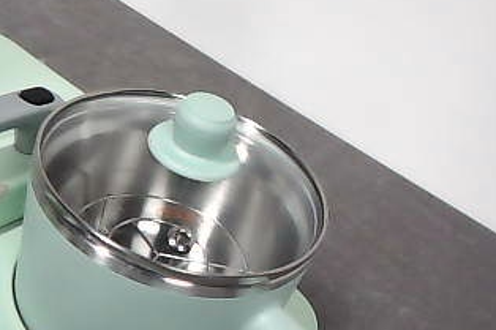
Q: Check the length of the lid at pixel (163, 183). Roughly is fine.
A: About 16 cm.
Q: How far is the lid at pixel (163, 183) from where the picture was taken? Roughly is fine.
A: About 37 cm from the camera.
